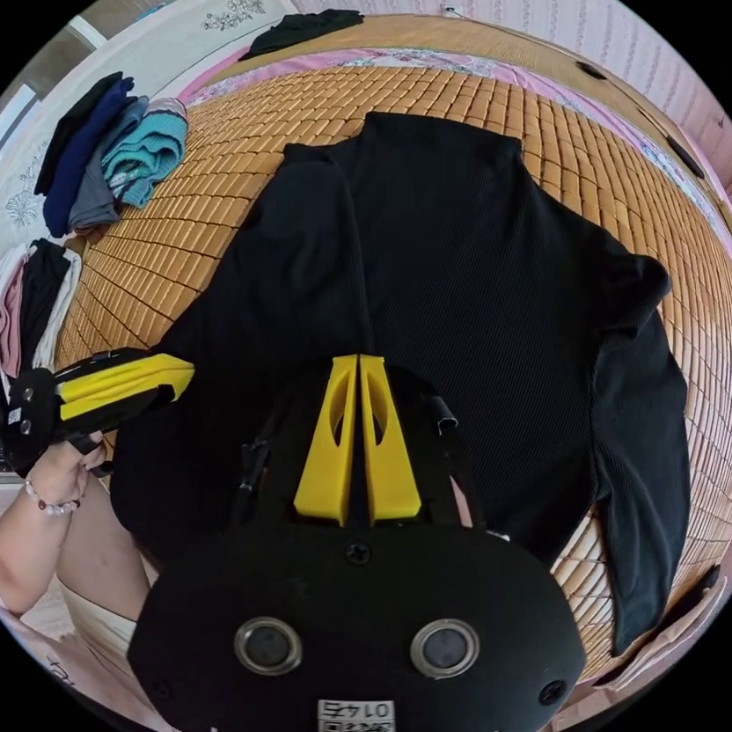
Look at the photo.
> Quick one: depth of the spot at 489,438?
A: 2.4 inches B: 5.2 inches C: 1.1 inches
B
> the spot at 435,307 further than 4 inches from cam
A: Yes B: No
A
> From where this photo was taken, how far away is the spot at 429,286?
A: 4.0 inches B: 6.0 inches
B
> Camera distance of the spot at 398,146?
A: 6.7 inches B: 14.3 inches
A
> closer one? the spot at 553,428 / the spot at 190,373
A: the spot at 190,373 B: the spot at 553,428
B
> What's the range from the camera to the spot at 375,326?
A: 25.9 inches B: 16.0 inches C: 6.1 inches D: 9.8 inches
C
